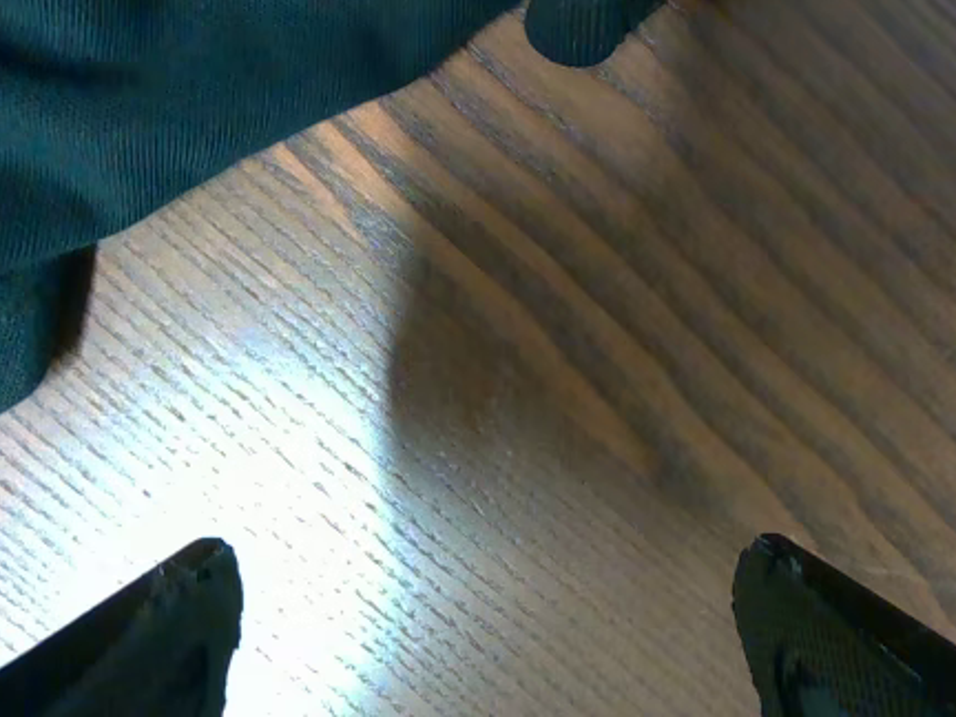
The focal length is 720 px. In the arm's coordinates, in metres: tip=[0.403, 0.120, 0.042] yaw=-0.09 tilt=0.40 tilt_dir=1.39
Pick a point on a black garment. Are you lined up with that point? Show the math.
Black garment: pixel (38, 67)
Going straight down, the gripper lands at: (475, 469)
Gap right in the image ≈ -0.074 m
Gap up in the image ≈ 0.074 m
Image right, in the arm's axes = (cos(yaw), sin(yaw)) = (cos(-0.09), sin(-0.09)) = (0.996, -0.090)
Image up, in the arm's axes = (-sin(yaw), cos(yaw)) = (0.090, 0.996)
Move = gap right * image right + gap up * image up = -0.074 * (0.996, -0.090) + 0.074 * (0.090, 0.996) = (-0.067, 0.080) m
New position = tip + move = (0.403, 0.120) + (-0.067, 0.080) = (0.336, 0.200) m
Length of the move = sqrt((-0.067)^2 + 0.080^2) = 0.104 m
Lined up (within 0.02 m)? 0.104 >= 0.02, so no
